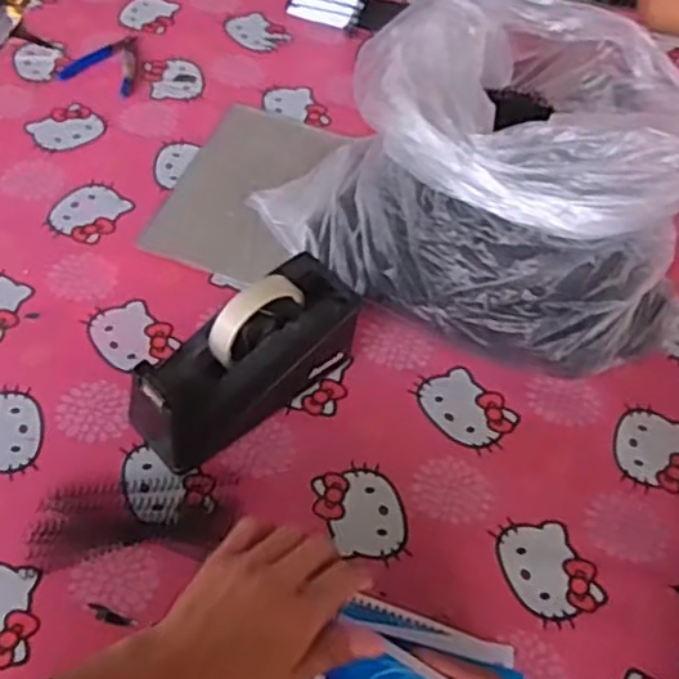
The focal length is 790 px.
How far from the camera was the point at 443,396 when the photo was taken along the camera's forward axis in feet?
2.461

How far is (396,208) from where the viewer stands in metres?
0.724

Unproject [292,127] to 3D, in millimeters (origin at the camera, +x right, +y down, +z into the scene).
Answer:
(-57, -242, 916)

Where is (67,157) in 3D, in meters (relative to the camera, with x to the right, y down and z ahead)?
(-0.315, -0.208, 0.890)

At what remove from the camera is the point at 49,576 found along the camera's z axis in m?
0.598

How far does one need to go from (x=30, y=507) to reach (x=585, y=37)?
0.709 m

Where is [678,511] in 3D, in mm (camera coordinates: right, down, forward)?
(295, 153, 713)

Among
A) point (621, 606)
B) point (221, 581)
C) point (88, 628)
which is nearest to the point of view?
point (221, 581)

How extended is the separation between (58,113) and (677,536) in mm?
803

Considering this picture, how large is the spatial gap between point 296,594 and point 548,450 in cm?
35.7

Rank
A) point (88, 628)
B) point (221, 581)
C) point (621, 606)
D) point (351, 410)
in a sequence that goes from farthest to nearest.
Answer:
point (351, 410)
point (621, 606)
point (88, 628)
point (221, 581)

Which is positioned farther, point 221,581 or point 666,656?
point 666,656

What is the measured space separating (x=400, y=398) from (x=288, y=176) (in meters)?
0.295

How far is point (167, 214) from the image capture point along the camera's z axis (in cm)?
85.4

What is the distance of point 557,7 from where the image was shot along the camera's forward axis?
83.8cm

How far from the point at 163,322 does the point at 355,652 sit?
41.9 centimetres

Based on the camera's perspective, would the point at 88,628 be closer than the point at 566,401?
Yes

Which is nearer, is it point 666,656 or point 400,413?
point 666,656

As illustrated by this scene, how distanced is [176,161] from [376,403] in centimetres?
38.4

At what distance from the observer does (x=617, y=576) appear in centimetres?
66.8

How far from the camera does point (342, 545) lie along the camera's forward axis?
25.53 inches

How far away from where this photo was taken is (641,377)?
0.796m

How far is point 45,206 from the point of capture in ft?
2.759
